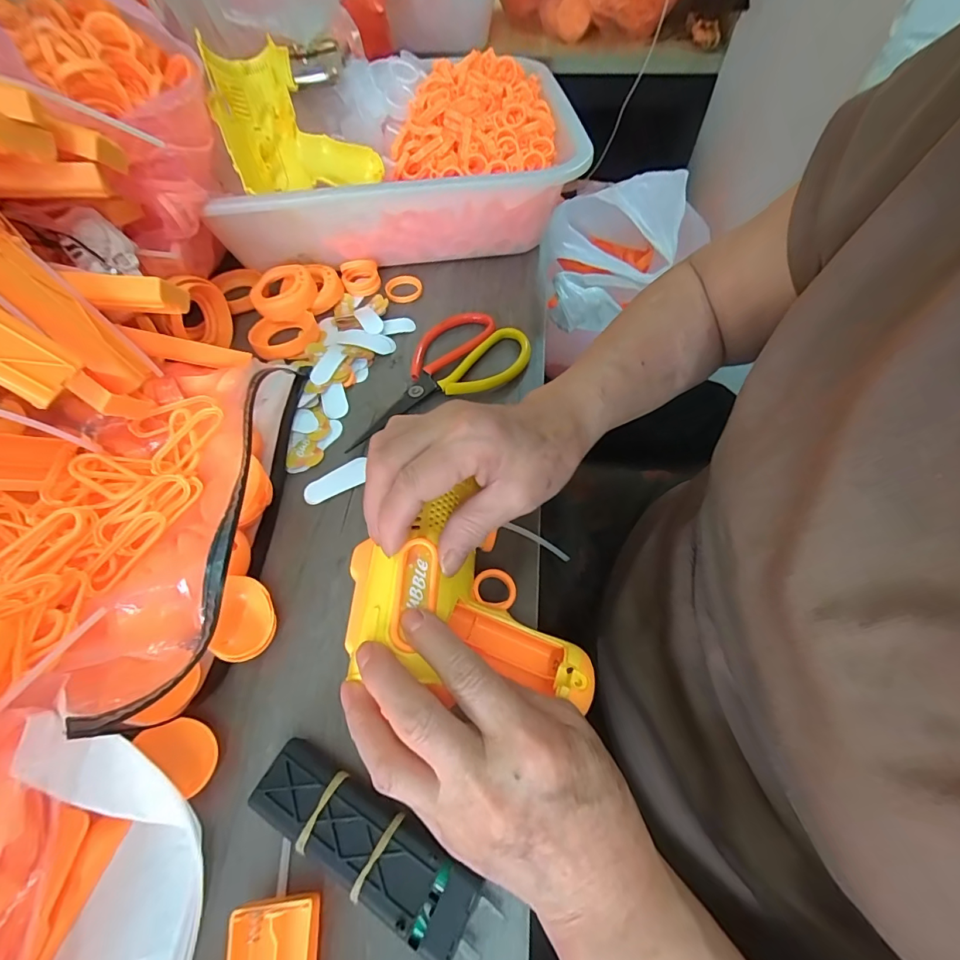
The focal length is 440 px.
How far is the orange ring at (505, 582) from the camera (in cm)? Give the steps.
Endpoints: (471, 589), (516, 589)
Actual size ≈ 2.5 cm
Apparent size = 516 - 471 = 45 px
Distance = focal length * actual size / apparent size = 440 * 2.5 / 45 = 24.4 cm
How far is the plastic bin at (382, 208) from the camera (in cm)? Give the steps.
Endpoints: (207, 203), (592, 149)
Actual size ≈ 39.0 cm
Apparent size = sqrt((592 - 207)^2 + (203 - 149)^2) = 389 px
Distance = focal length * actual size / apparent size = 440 * 39.0 / 389 = 44.1 cm
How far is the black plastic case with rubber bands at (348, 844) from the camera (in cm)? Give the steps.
Endpoints: (259, 780), (480, 958)
Actual size ≈ 12.8 cm
Apparent size = sqrt((480 - 259)^2 + (958 - 780)^2) = 284 px
Distance = focal length * actual size / apparent size = 440 * 12.8 / 284 = 19.8 cm
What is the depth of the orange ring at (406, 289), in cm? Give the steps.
Endpoints: (384, 289), (423, 289)
Actual size ≈ 3.8 cm
Apparent size = 423 - 384 = 39 px
Distance = focal length * actual size / apparent size = 440 * 3.8 / 39 = 42.9 cm
